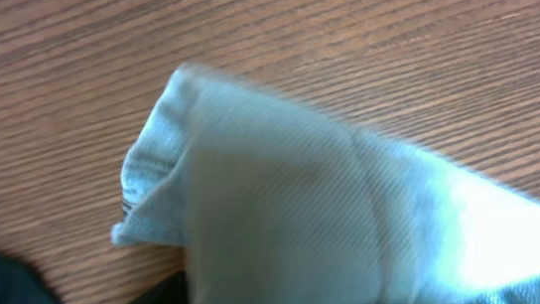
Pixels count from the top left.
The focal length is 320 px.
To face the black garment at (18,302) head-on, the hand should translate 110 millimetres to the left and 29 millimetres down.
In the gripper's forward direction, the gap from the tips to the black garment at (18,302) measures 20 millimetres.
